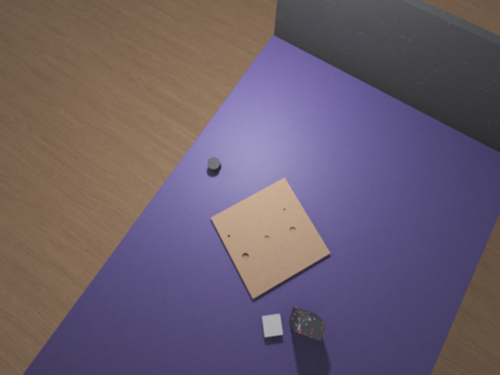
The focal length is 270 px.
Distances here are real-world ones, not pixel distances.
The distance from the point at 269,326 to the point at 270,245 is 168 millimeters.
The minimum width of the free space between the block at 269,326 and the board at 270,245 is 42 millimeters.
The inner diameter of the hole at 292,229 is 15 millimeters.
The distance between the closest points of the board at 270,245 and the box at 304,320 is 56 millimeters.
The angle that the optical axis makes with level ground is 76 degrees.
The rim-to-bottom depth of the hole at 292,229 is 6 millimeters.
